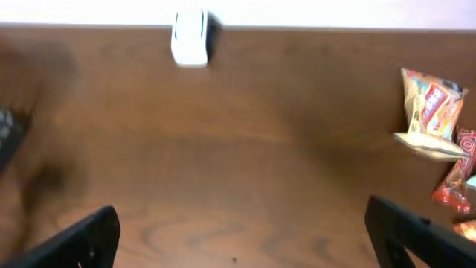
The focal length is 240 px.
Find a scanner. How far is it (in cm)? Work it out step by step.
Location: (189, 37)
Endpoints: (171, 37), (208, 37)
Apparent size = 208 − 171 = 37 px
Real size ≈ 9.5 cm
Depth = focal length × real size ÷ apparent size = 240 × 9.5 ÷ 37 = 61.6 cm
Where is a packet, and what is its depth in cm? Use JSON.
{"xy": [430, 112], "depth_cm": 45.7}
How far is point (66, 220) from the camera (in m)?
0.494
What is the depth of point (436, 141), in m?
0.433
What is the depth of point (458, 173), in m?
0.438
